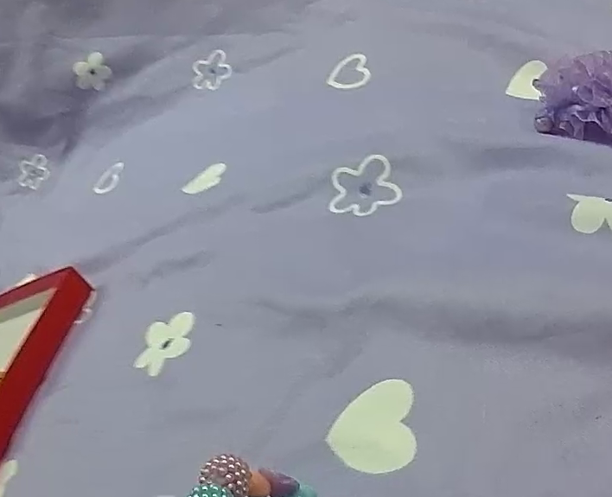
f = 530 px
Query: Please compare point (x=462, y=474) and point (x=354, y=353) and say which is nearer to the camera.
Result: Point (x=462, y=474) is the nearer one.
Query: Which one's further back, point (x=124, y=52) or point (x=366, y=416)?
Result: Point (x=124, y=52) is more distant.
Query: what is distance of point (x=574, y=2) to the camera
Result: Estimated at 349 millimetres.
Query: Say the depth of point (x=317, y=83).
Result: About 422 millimetres from the camera.
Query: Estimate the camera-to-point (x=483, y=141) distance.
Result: Around 285 millimetres.
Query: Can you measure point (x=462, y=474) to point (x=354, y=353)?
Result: I get 75 millimetres.
